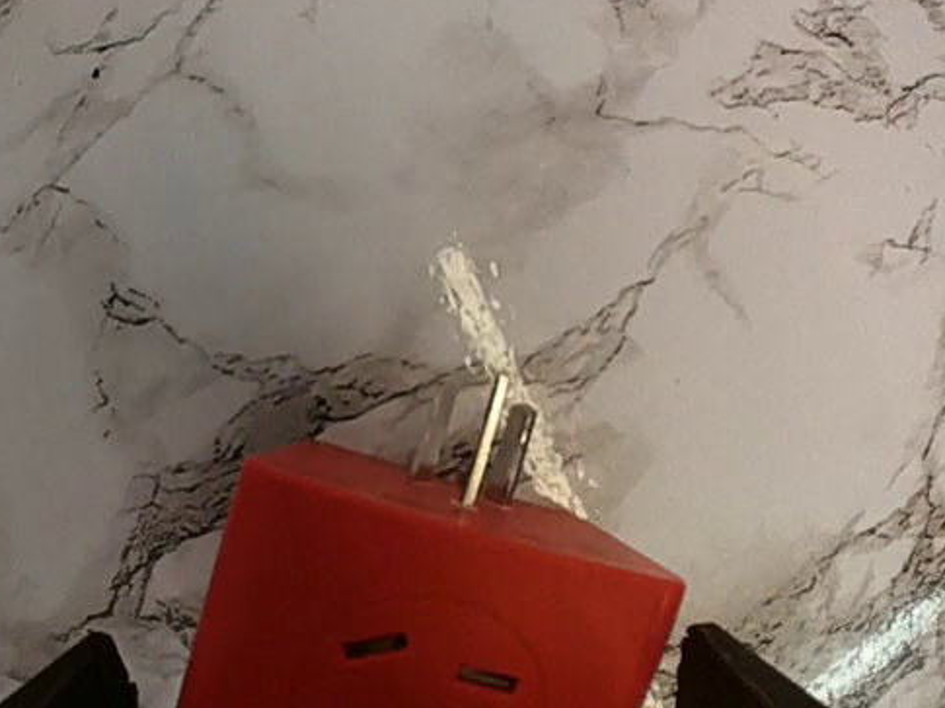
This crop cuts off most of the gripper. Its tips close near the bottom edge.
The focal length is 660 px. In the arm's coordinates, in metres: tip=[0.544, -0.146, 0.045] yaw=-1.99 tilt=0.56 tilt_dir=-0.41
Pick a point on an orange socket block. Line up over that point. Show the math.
Orange socket block: at (398, 636)
Where the gripper would land: (402, 676)
Offset right in the image ≈ 0.000 m
Offset up in the image ≈ 0.015 m
Image right, in the arm's axes = (cos(yaw), sin(yaw)) = (cos(-1.99), sin(-1.99)) = (-0.407, -0.913)
Image up, in the arm's axes = (-sin(yaw), cos(yaw)) = (0.913, -0.407)
Move = offset right × image right + offset up × image up = 0.000 × (-0.407, -0.913) + 0.015 × (0.913, -0.407) = (0.014, -0.006) m
Target = tip + move = (0.544, -0.146) + (0.014, -0.006) = (0.558, -0.152) m
Distance to move = √(0.014² + (-0.006)²) = 0.015 m
Already lined up (within 0.02 m)? 0.015 < 0.02, so yes
